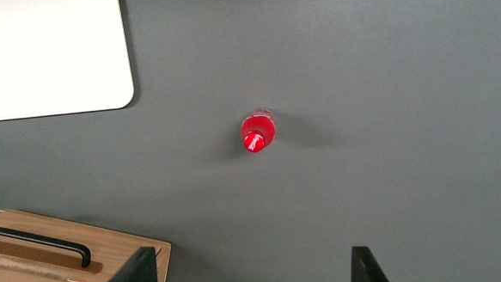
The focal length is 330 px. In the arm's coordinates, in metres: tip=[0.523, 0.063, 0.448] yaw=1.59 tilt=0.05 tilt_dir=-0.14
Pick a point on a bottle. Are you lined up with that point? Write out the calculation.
Bottle: at (259, 129)
Spot straight below the gripper: (266, 136)
Error right in the image ≈ -0.011 m
Error up in the image ≈ 0.011 m
Image right, in the arm's axes = (cos(yaw), sin(yaw)) = (cos(1.59), sin(1.59)) = (-0.019, 1.000)
Image up, in the arm's axes = (-sin(yaw), cos(yaw)) = (-1.000, -0.019)
Move = error right × image right + error up × image up = -0.011 × (-0.019, 1.000) + 0.011 × (-1.000, -0.019) = (-0.011, -0.011) m
New position = tip + move = (0.523, 0.063) + (-0.011, -0.011) = (0.512, 0.052) m
Distance to move = √((-0.011)² + (-0.011)²) = 0.016 m
Lined up (within 0.02 m)? 0.016 < 0.02, so yes
